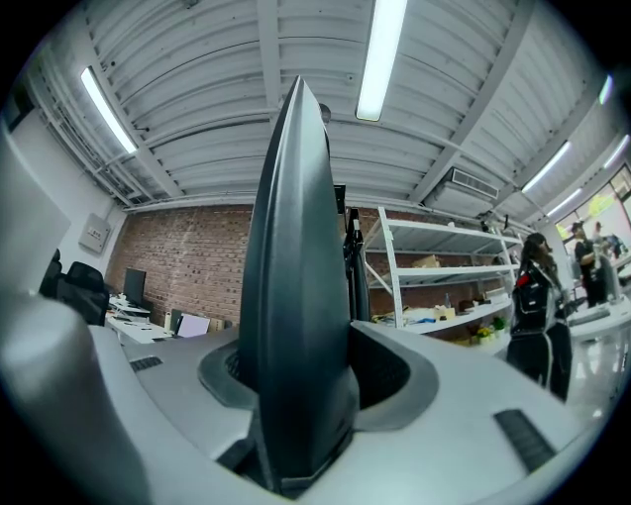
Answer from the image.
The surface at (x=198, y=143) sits 1.34 m from the camera.
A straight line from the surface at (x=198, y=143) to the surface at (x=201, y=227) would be 1.14 m long.
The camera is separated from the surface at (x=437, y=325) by 0.84 m.
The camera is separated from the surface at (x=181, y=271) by 1.54 m.
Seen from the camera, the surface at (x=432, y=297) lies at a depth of 1.53 m.
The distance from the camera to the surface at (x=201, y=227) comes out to 1.79 m.
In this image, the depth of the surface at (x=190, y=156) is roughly 1.49 m.
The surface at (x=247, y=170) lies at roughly 1.85 m from the camera.
